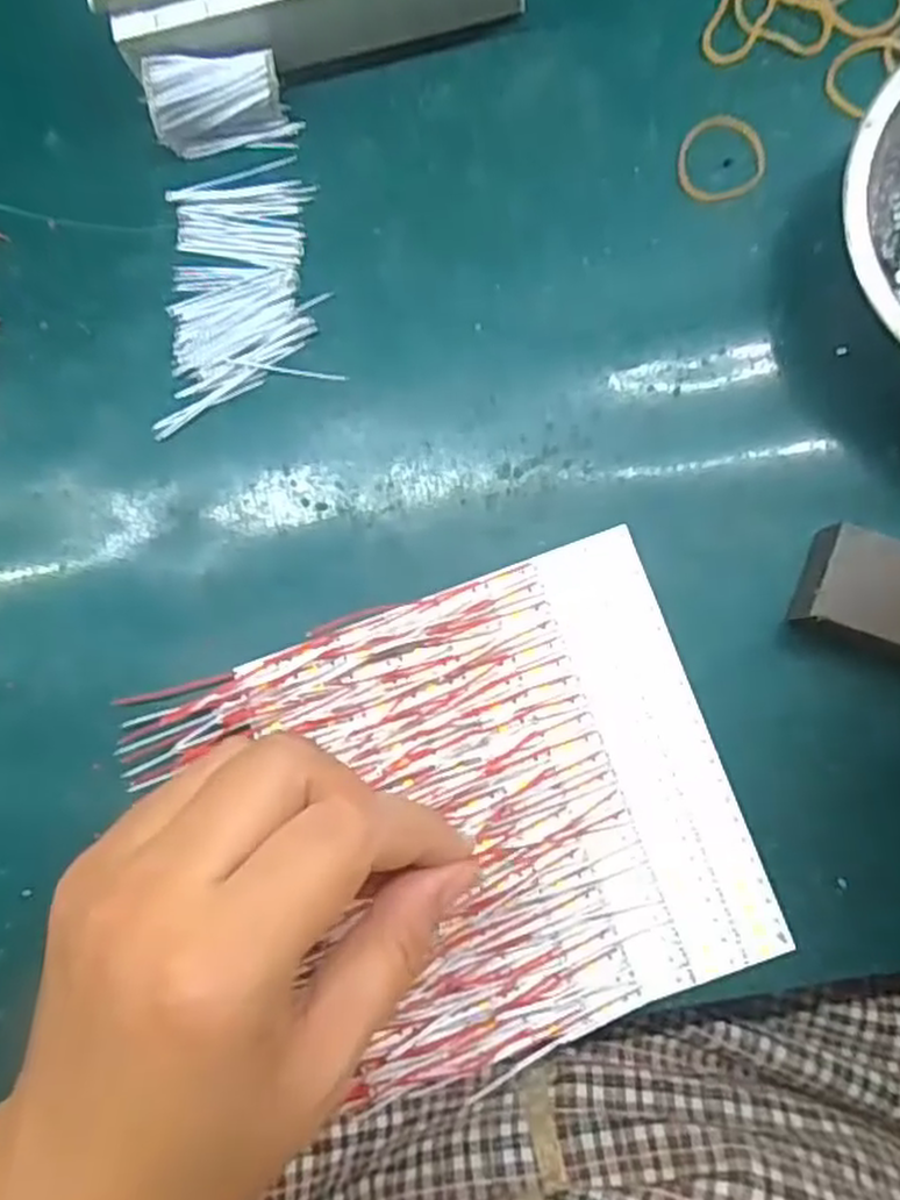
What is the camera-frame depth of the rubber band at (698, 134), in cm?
29.9
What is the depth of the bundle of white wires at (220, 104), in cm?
30.2
